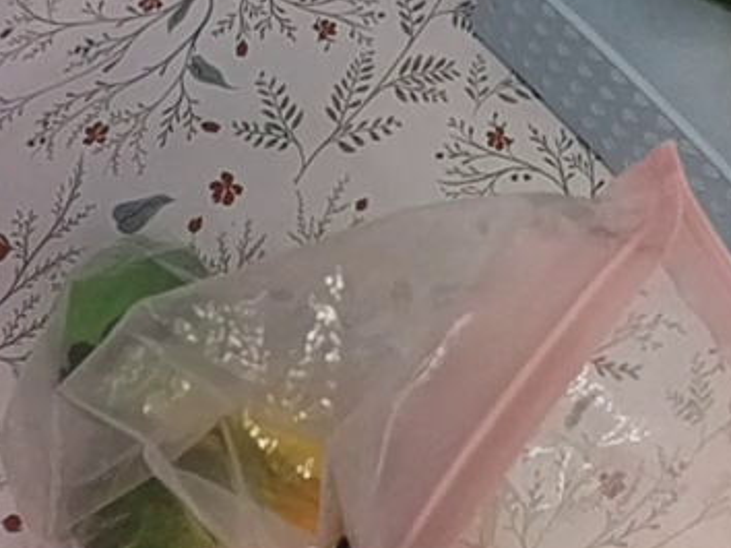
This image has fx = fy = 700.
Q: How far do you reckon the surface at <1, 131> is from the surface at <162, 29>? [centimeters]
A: 10.9 cm
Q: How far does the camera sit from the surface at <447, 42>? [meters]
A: 0.372 m
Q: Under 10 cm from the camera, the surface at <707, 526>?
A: no
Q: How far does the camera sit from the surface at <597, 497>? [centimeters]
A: 30.8 cm
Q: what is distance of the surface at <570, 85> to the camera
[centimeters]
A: 32.5 cm
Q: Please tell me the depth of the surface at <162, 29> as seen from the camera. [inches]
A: 14.6 in
